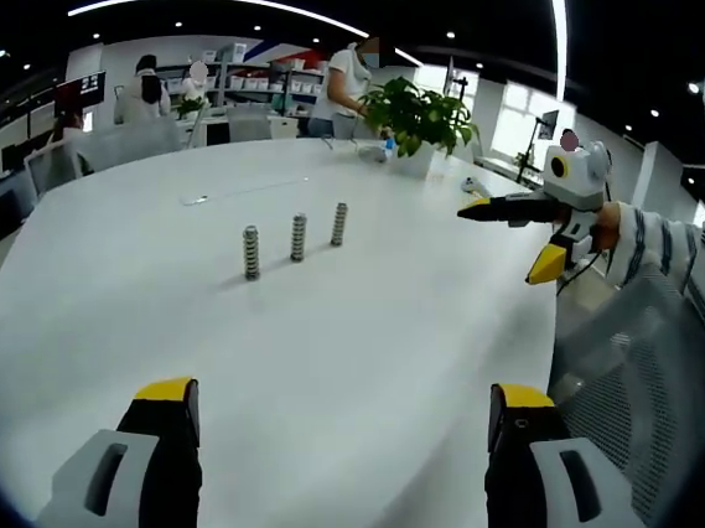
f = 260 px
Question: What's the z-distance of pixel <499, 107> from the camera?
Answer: 424.9 centimetres.

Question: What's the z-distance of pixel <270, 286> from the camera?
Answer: 26.2 centimetres.

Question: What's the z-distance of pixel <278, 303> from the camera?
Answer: 24.4 centimetres.

